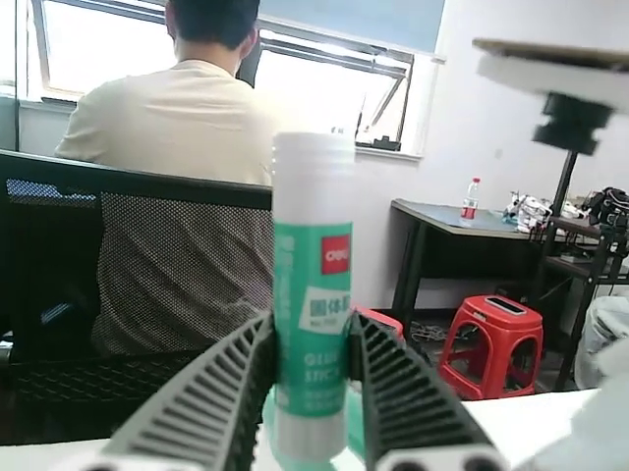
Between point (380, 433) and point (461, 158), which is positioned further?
point (461, 158)

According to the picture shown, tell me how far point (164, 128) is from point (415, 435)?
25.52 inches

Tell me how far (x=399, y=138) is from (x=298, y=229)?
2193mm

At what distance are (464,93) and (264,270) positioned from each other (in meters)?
1.889

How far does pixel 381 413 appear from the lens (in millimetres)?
90

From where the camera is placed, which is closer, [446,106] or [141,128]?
[141,128]

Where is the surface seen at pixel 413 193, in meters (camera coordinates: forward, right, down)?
(2.308, 0.558, -0.192)

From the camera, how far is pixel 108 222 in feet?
2.100

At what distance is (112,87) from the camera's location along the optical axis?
660mm

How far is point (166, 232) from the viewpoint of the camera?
651 mm

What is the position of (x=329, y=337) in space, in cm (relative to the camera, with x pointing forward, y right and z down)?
(11.7, 0.6, 2.8)

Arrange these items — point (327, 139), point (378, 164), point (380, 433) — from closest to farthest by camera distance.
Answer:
point (380, 433) → point (327, 139) → point (378, 164)

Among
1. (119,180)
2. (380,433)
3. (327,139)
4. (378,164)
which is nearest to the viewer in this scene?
(380,433)

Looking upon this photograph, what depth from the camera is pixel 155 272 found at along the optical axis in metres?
0.666

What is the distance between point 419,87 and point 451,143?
34.3cm

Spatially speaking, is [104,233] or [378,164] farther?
[378,164]

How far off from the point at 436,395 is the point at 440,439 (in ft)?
0.037

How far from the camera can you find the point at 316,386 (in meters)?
0.118

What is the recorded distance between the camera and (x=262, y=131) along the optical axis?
720 millimetres

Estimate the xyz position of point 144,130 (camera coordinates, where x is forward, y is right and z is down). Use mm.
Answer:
(653, -234, -147)

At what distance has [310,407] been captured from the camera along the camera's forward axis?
0.118 meters

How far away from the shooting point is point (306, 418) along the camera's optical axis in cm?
11.9
